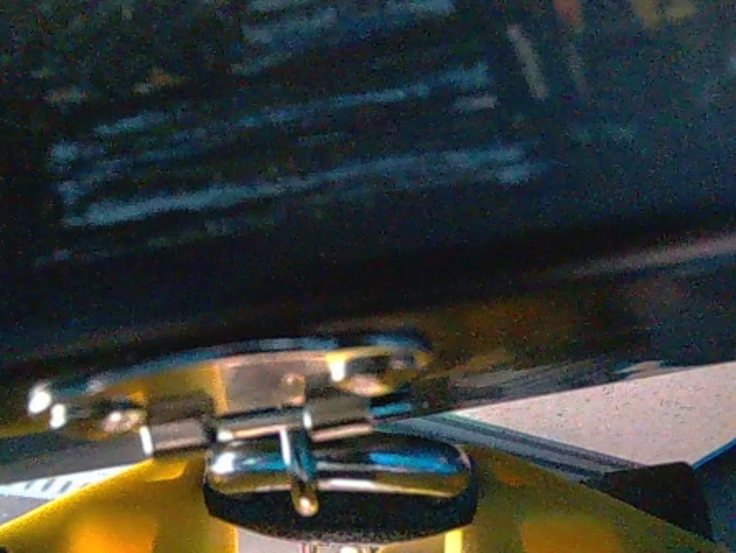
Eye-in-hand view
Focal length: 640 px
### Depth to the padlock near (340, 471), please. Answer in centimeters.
7.3 cm from the camera.

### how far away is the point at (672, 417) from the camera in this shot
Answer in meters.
I'd say 0.572 m.

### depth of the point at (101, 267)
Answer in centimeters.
5.3 cm from the camera.

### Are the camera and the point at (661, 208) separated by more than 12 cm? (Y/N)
N.

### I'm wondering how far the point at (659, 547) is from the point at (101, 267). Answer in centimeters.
They're about 6.0 cm apart.

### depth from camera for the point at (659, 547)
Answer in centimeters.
The camera is 6.6 cm from the point at (659, 547).

